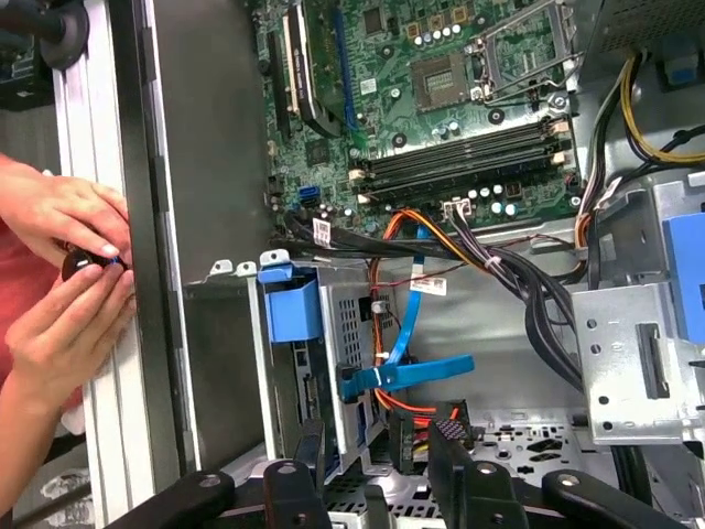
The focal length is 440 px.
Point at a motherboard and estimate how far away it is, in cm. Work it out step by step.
Location: (426, 105)
Edges: (267, 119), (570, 111)
Size in pixels = √((570 - 267)² + (119 - 111)²) = 303 px
Actual size ≈ 24.9 cm
Depth = focal length × actual size / size in pixels = 440 × 24.9 / 303 = 36.2 cm
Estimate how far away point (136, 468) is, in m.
0.472
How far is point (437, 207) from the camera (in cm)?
33.1
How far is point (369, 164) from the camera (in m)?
0.350
